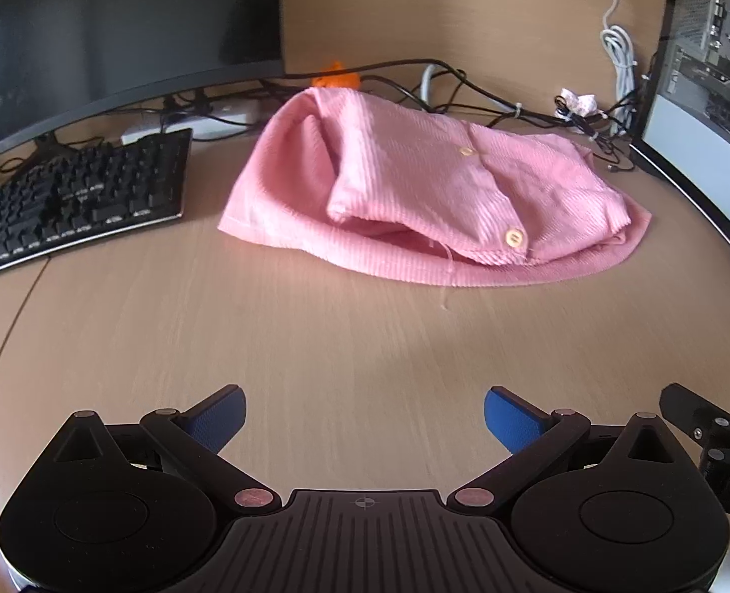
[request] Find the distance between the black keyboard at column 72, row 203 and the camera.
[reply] roughly 24.8cm
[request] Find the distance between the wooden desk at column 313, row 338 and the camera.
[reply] roughly 21.3cm
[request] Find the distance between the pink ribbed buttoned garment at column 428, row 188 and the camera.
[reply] roughly 25.0cm
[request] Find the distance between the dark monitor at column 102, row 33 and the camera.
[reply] roughly 23.9cm
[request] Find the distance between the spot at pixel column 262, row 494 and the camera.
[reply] roughly 6.2cm
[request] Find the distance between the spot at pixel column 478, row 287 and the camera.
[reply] roughly 24.5cm
